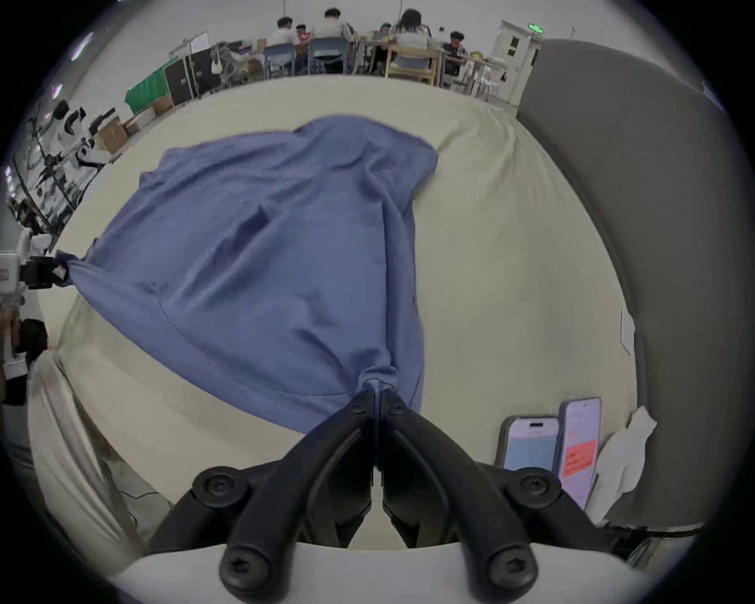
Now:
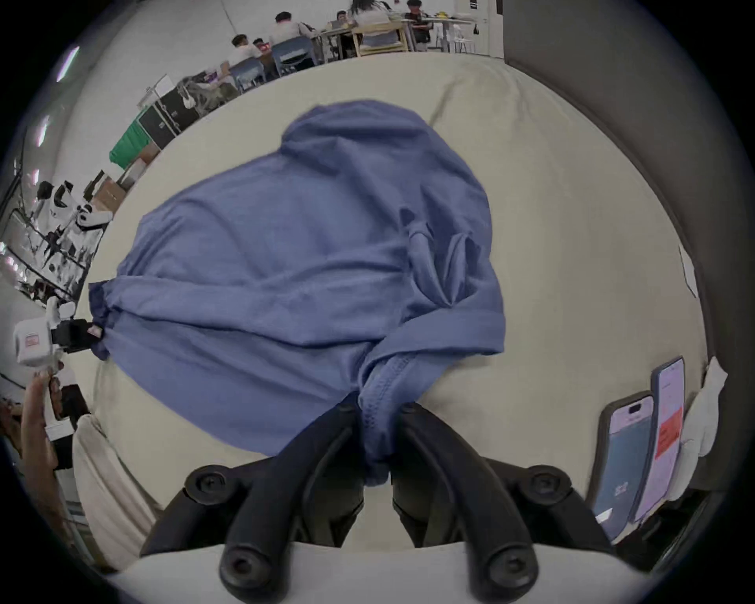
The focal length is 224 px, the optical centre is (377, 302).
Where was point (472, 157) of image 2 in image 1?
[440, 206]
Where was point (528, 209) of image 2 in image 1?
[471, 256]
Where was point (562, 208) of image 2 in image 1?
[502, 260]
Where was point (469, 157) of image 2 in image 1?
[438, 205]
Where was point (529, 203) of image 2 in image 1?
[473, 252]
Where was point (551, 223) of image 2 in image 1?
[486, 270]
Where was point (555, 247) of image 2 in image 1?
[483, 289]
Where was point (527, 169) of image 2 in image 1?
[483, 224]
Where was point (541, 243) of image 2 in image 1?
[472, 283]
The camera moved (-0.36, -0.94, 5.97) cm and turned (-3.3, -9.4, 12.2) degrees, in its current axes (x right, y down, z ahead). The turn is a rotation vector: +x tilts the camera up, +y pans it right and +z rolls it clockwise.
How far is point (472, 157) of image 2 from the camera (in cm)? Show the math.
Match in image 1: (440, 206)
Lens distortion: too large to triangulate
Depth by eye ≈ 19.4 cm
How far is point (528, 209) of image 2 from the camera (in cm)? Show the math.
Match in image 1: (471, 256)
Lens distortion: too large to triangulate
Depth by eye ≈ 16.1 cm
